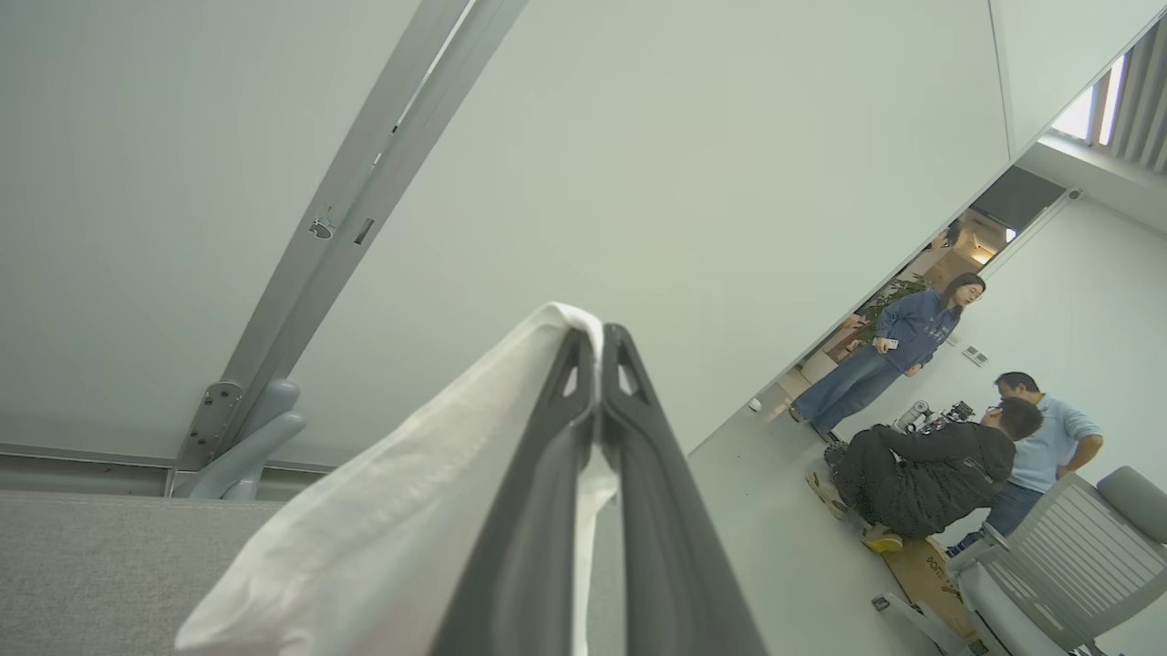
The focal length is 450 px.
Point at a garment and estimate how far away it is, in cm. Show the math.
Location: (950, 475)
Edges: (923, 436), (927, 535)
Size in the image = √((927 − 923)² + (535 − 436)²) = 99 px
True size ≈ 50.7 cm
Distance from the camera = focal length × true size ÷ size in the image = 450 × 50.7 ÷ 99 = 230.5 cm
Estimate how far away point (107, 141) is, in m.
0.347
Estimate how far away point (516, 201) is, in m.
0.548
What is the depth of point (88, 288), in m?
0.410
